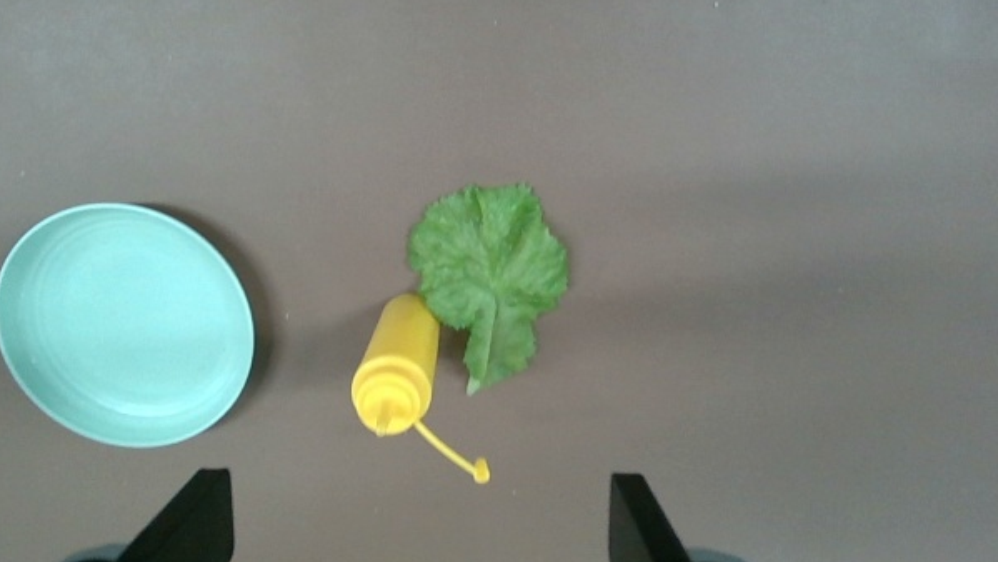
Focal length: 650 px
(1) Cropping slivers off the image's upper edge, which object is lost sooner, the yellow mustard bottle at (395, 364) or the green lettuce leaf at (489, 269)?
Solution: the green lettuce leaf
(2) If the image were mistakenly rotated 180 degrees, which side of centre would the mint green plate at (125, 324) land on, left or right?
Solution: right
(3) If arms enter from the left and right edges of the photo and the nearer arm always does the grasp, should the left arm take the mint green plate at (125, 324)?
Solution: yes
